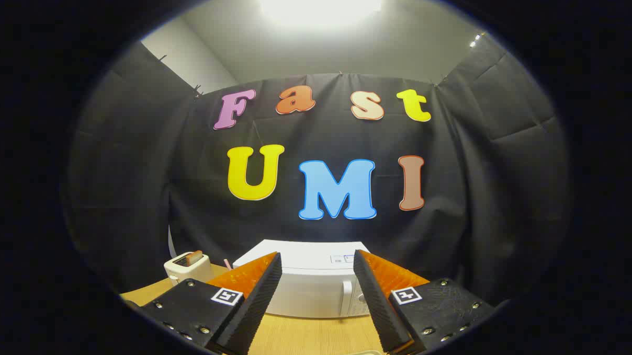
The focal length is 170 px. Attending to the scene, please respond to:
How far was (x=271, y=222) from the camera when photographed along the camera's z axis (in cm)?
73.6

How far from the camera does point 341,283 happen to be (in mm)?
339

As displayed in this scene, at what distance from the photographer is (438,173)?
713mm

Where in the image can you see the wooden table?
(298, 339)

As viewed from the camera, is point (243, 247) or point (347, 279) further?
point (243, 247)

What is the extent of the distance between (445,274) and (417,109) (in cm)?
110.9

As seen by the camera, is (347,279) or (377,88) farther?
(377,88)

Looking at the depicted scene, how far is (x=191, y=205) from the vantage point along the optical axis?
0.75 metres

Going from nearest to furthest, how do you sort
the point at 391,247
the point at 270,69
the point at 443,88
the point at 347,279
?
1. the point at 347,279
2. the point at 391,247
3. the point at 443,88
4. the point at 270,69

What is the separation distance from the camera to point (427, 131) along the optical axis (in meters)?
0.78

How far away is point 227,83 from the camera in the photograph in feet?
5.56

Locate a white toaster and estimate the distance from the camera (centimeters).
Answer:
(187, 266), 39.1 centimeters

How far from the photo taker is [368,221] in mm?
704

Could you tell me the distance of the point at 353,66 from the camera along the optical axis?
153.4 centimetres

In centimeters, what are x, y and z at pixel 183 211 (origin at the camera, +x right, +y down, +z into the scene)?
(-75.8, 20.9, 74.3)

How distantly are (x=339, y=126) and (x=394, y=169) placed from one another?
35.3 centimetres

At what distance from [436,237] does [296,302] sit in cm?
72.0

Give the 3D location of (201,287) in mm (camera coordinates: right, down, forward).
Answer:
(-68, 72, 62)

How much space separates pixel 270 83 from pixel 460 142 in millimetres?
1236

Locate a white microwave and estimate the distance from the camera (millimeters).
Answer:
(315, 289), 338 millimeters
